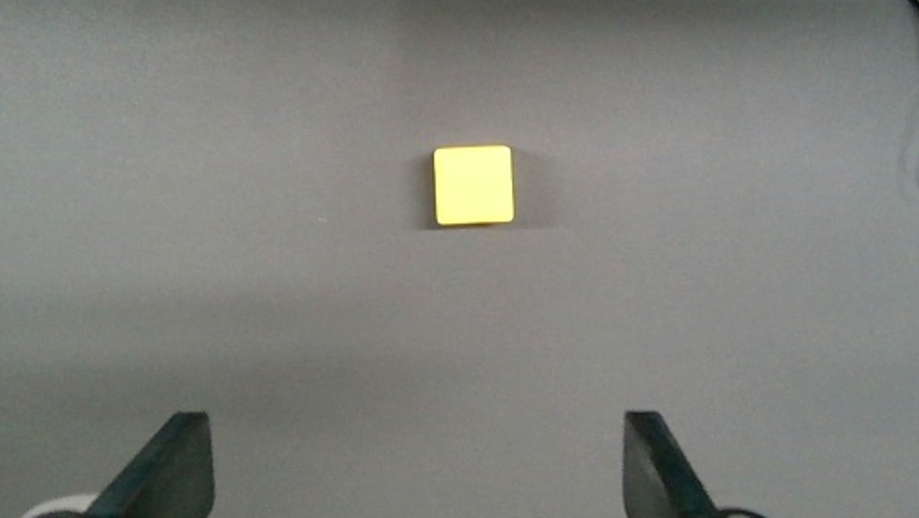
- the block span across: 5 cm
